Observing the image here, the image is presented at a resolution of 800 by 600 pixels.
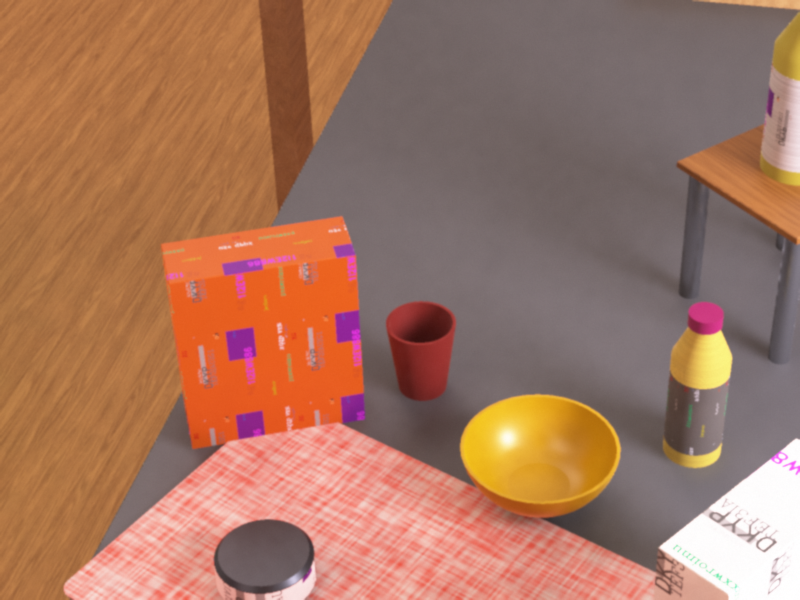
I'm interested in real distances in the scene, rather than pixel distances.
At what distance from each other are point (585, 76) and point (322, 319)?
72.1cm

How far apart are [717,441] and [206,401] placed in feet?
1.533

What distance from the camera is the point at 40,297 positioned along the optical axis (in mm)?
2860

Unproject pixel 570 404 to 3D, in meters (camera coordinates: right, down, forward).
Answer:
(0.155, 0.095, 1.492)

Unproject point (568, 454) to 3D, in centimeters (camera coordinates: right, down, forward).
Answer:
(15.4, 14.1, 149.4)

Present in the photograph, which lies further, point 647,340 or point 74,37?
point 74,37

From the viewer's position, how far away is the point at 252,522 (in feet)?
4.601

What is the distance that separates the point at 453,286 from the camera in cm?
172.0

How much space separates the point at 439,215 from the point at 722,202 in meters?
0.317

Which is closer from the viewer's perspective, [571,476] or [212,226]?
[571,476]

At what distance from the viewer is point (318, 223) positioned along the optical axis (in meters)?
1.478

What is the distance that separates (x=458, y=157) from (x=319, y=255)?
1.686 feet

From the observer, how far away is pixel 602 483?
1.406 metres

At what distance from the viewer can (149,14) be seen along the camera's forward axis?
368.2cm

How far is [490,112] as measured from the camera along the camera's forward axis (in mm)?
1994

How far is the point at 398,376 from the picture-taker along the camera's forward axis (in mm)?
1572

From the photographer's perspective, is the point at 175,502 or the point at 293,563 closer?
the point at 293,563

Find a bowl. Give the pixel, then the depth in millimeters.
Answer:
[540, 454], 1501 millimeters

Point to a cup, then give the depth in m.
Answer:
(421,348), 1.525 m
